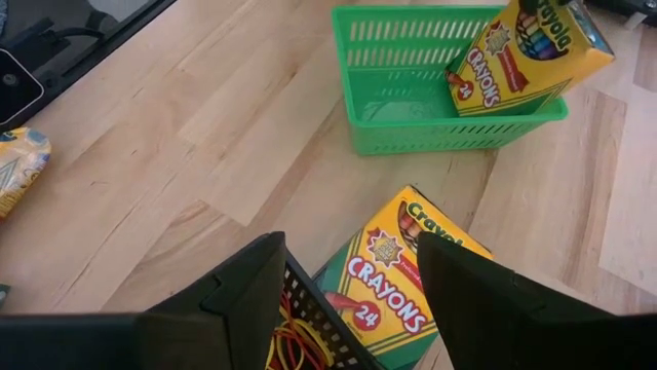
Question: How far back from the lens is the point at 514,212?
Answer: About 10.0in.

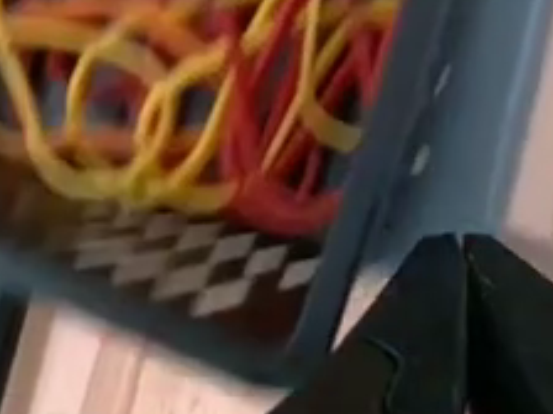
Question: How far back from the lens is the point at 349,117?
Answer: About 7.8in.

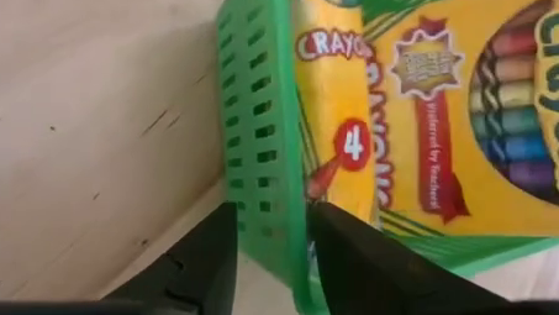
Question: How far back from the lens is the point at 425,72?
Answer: About 5.9in.

